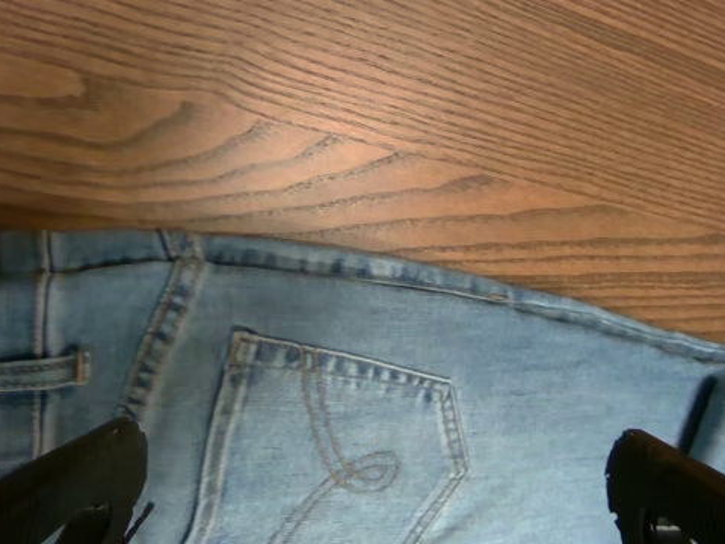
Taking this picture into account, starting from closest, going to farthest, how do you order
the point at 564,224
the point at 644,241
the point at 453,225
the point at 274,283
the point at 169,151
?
the point at 169,151 → the point at 274,283 → the point at 453,225 → the point at 564,224 → the point at 644,241

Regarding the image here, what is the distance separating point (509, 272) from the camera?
26.7 centimetres

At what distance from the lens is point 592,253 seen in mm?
282

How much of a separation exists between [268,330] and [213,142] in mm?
86

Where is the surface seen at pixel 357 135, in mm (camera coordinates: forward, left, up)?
(228, 2, 63)

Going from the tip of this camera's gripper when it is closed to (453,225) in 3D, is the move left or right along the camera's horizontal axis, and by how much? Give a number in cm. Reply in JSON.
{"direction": "right", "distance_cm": 4.4}

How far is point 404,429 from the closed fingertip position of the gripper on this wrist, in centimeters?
17.9

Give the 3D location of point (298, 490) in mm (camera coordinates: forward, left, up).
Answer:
(250, 32, -111)

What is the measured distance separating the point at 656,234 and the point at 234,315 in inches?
9.92

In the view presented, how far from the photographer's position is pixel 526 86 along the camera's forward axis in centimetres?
24.9

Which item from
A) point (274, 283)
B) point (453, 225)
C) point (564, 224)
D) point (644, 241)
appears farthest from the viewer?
point (644, 241)

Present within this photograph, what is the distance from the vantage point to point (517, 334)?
0.276m

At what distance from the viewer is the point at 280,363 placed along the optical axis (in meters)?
0.235

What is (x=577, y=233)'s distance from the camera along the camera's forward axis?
0.904 feet

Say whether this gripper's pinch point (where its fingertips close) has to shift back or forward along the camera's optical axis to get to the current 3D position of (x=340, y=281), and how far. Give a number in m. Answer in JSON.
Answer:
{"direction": "forward", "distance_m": 0.143}

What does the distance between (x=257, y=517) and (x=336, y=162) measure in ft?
0.583

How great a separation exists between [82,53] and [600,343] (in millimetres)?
303

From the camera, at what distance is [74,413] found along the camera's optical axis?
210mm

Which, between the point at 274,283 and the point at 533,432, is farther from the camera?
the point at 533,432

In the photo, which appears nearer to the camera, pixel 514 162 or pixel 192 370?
pixel 192 370

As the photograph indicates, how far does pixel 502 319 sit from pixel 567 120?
0.114 metres

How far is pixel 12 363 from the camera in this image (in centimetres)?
19.8

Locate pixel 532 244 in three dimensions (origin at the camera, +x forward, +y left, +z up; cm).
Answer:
(26.8, -9.4, 1.5)

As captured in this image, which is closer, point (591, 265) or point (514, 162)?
point (514, 162)

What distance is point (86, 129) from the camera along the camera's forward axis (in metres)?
0.196

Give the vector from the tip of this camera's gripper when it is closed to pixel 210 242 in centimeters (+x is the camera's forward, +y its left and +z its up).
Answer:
(12.2, 6.9, 4.7)

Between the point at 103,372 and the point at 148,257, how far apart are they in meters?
0.052
